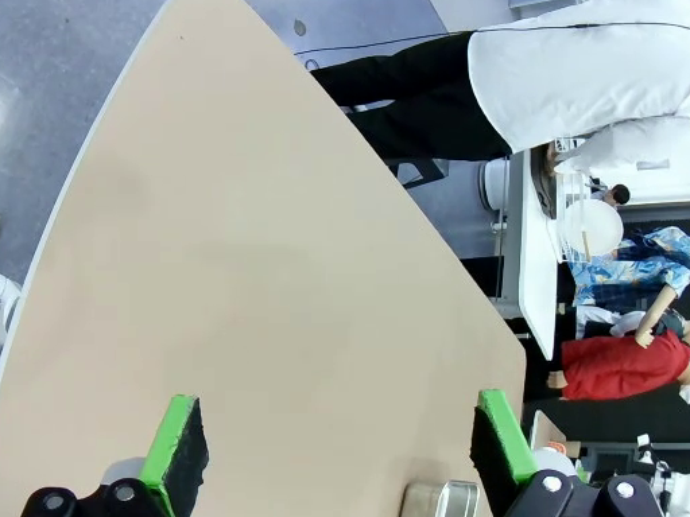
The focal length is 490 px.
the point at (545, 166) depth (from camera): 1.55 metres
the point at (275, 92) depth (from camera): 0.42 metres
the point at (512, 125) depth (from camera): 1.08 metres
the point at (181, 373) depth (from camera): 0.32 metres
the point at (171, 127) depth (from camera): 0.32 metres
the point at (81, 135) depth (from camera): 1.04 metres
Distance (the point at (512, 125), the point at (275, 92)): 0.82 metres
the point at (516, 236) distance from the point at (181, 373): 1.21 metres
